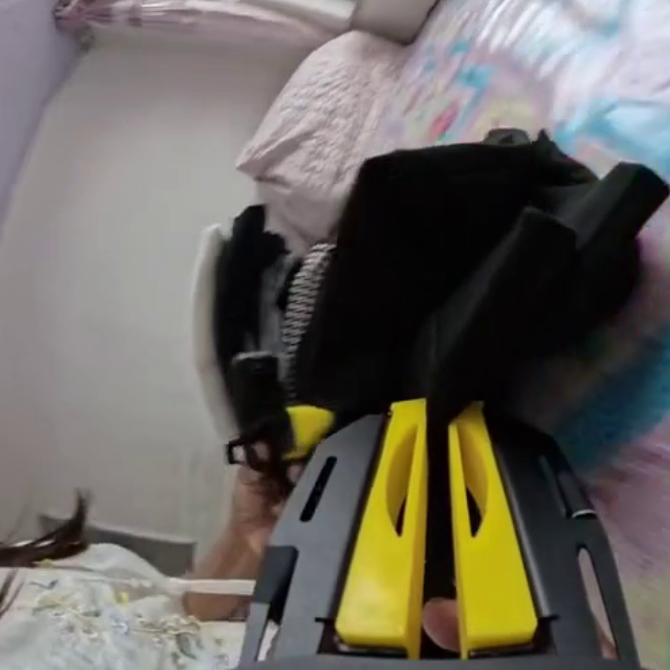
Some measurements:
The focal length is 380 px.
<question>Find out if point (248,191) is farther than 7.7 meters from the camera
a: No
b: Yes</question>
<answer>a</answer>
<question>distance from camera to point (294,154)?
a: 6.1 meters
b: 2.8 meters</question>
<answer>b</answer>
<question>Relative to point (359,79), how far back does point (211,180) sit?
a: 0.2 meters
b: 0.5 meters
c: 2.3 meters
d: 1.1 meters</question>
<answer>b</answer>
<question>distance camera point (367,92)
a: 1.4 meters
b: 2.7 meters</question>
<answer>b</answer>
<question>Okay, how far behind point (330,168) does point (232,190) sit?
a: 0.5 meters
b: 0.8 meters
c: 1.3 meters</question>
<answer>a</answer>
